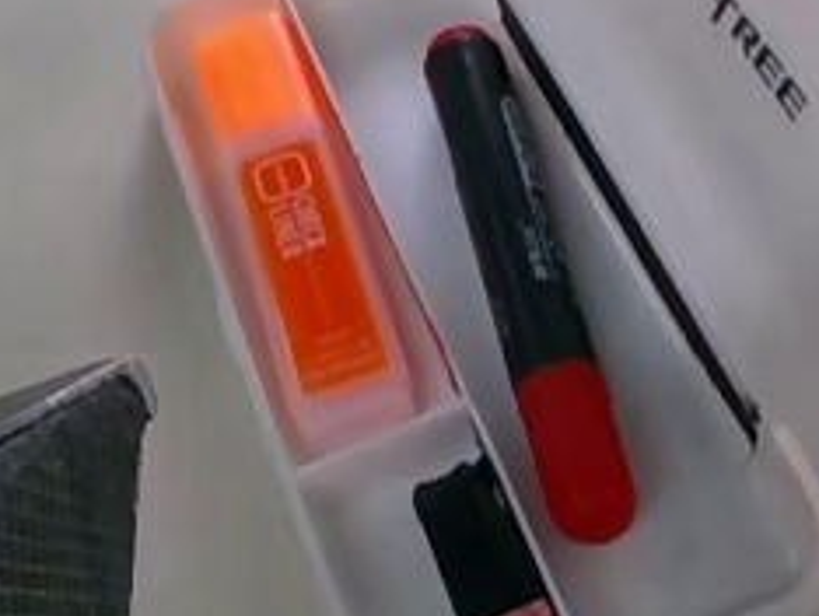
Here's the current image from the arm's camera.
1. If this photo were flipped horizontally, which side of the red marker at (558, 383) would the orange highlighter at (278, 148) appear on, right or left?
right
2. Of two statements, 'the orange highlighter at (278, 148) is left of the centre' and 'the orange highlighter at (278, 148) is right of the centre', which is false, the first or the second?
the second
